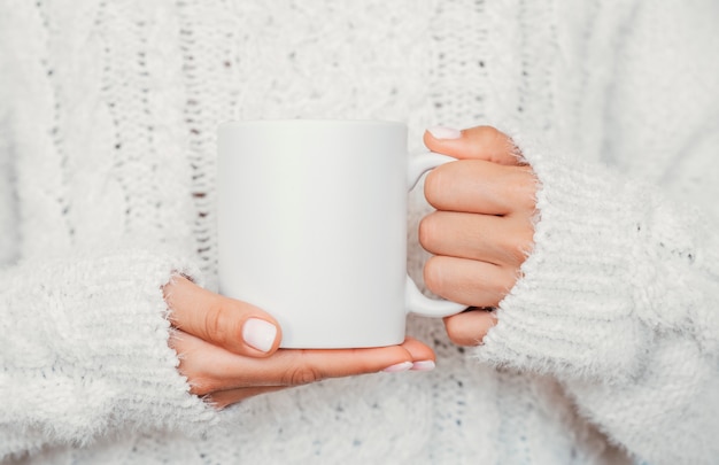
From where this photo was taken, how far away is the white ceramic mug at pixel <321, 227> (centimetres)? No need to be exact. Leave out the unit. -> 52
